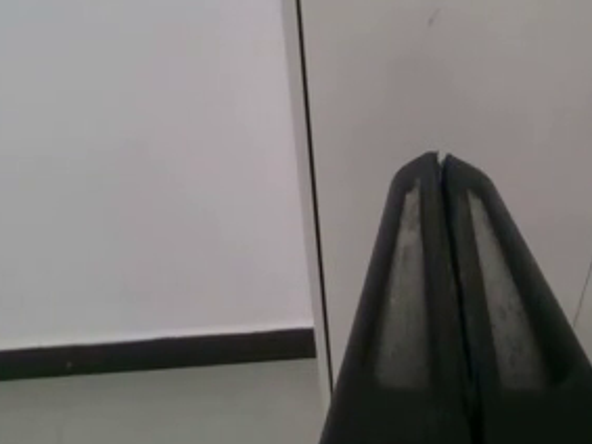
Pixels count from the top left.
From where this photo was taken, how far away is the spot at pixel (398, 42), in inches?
~16.6 inches
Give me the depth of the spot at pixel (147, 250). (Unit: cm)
~93.2 centimeters
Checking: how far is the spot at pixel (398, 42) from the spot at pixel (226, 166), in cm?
~44.3 centimeters
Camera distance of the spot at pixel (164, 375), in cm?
~108.0 centimeters
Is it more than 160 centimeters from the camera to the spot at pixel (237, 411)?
no
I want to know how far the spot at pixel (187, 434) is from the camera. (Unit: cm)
~101.6 centimeters
